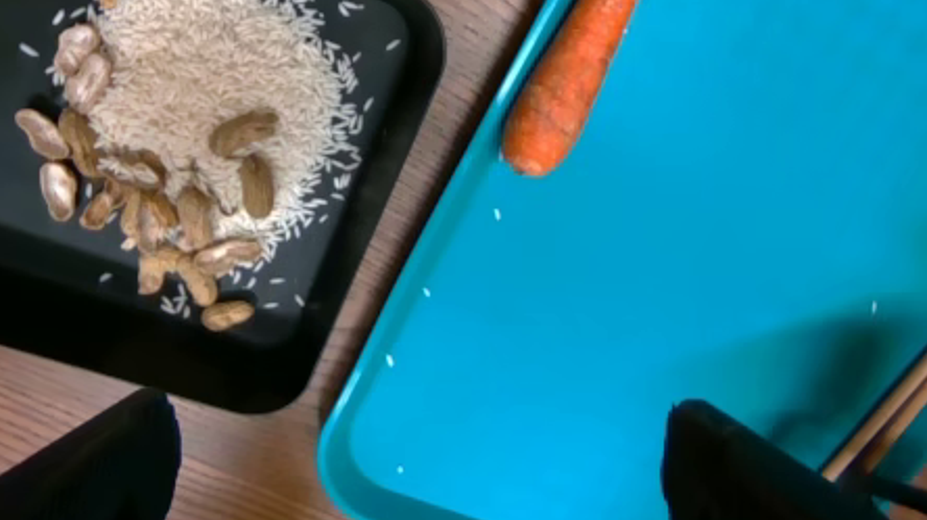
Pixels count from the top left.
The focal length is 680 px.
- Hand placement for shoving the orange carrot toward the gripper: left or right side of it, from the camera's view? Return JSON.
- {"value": "right"}
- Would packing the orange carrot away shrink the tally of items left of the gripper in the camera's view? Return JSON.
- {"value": "no"}
